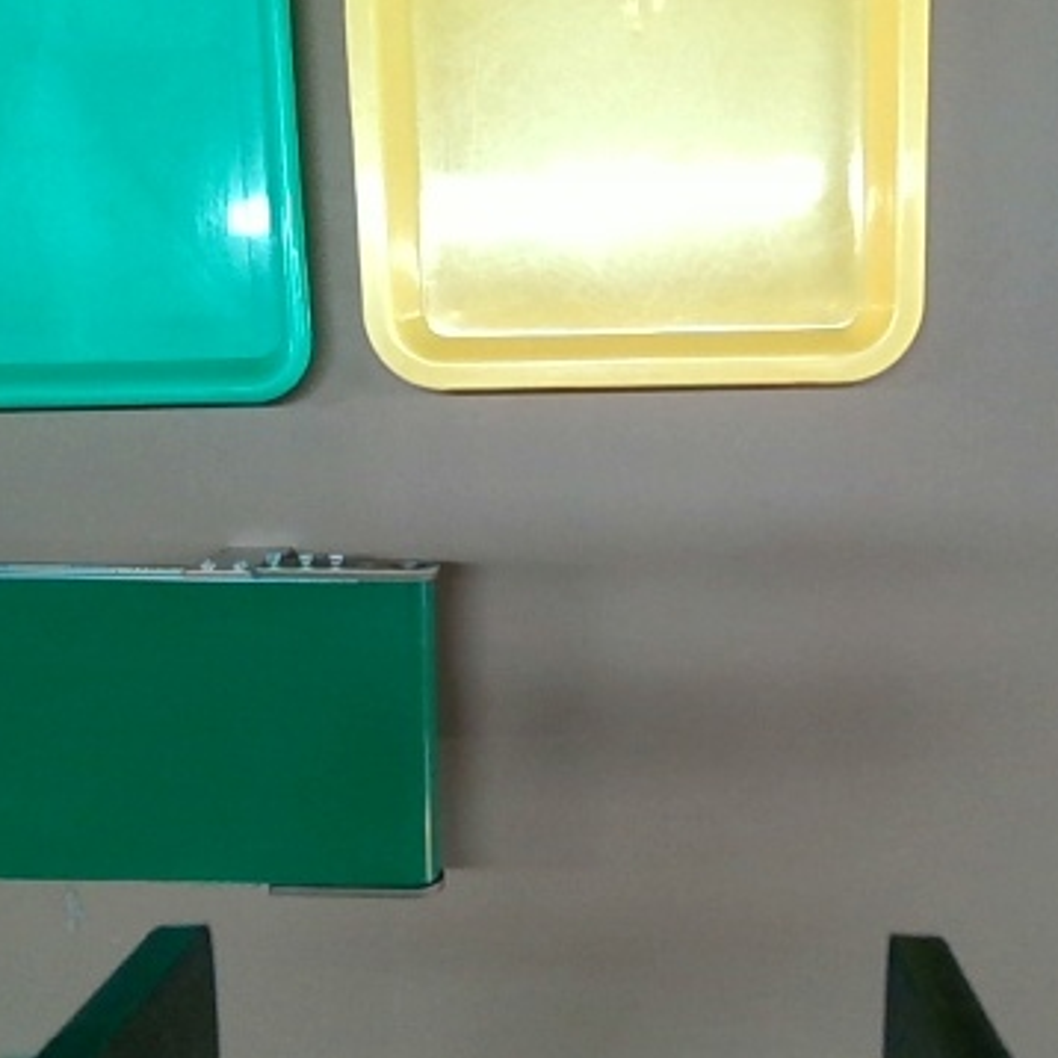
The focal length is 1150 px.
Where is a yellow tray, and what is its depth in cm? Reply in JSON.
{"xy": [639, 45], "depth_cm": 54.1}
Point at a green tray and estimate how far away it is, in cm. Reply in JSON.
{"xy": [22, 69], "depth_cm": 54.6}
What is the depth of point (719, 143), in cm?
54.8
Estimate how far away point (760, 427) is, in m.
0.571
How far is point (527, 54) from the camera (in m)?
0.542
